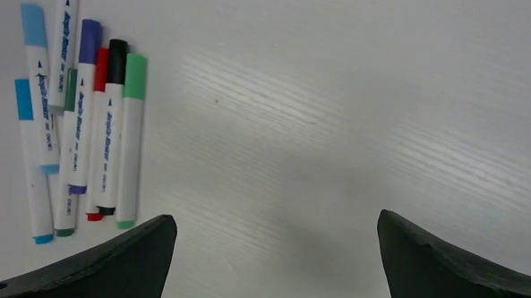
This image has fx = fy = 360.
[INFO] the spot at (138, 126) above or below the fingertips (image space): above
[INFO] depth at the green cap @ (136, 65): 0.239 m
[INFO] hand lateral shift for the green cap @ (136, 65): left: 0.097 m
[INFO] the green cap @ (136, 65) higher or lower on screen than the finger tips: higher
